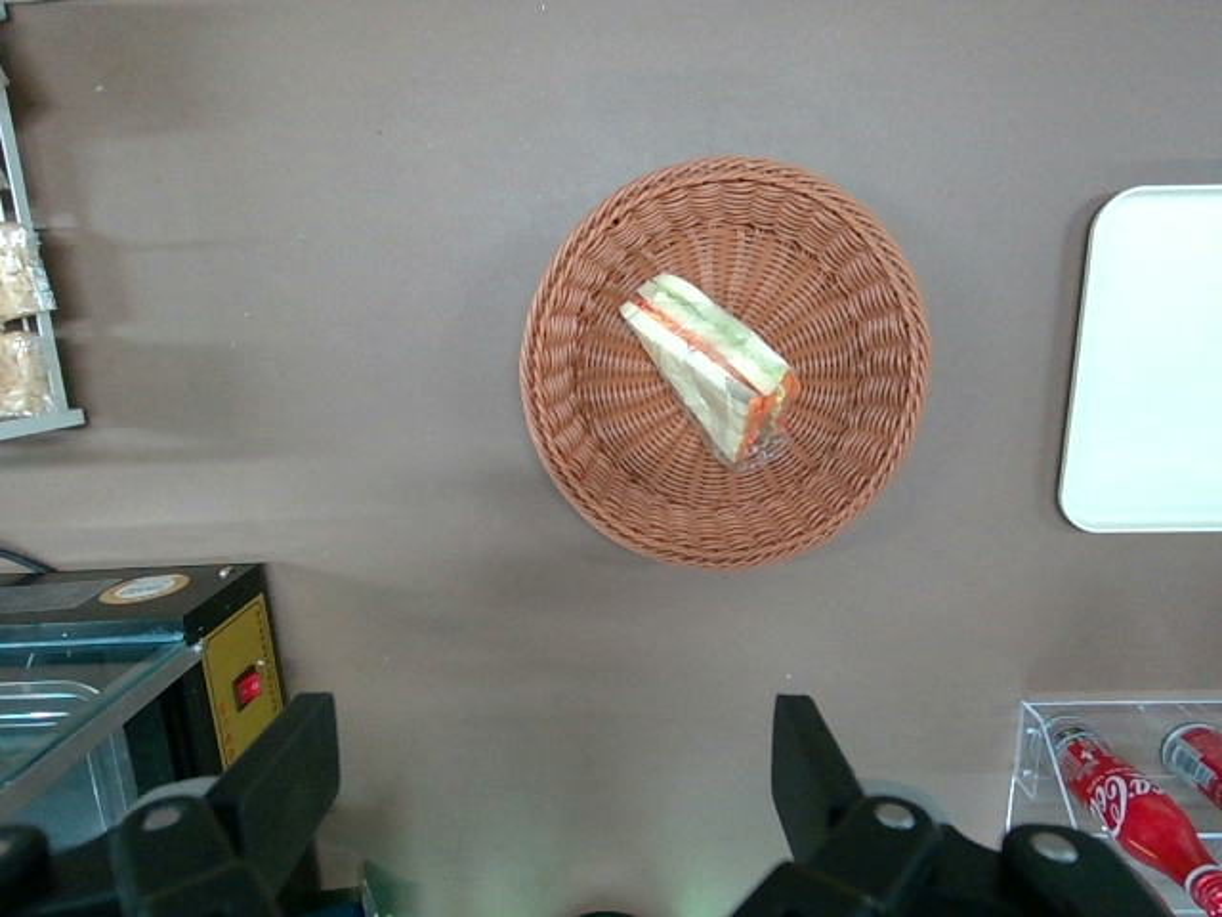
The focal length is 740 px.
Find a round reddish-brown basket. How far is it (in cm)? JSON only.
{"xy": [860, 344], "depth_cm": 56.5}
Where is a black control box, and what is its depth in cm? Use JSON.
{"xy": [210, 669], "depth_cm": 53.4}
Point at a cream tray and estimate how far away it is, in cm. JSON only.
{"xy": [1156, 363], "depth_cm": 57.0}
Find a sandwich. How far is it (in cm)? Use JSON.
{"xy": [713, 363], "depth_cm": 47.8}
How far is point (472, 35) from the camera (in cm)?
53.5
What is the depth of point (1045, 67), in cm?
53.0
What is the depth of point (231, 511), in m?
0.619
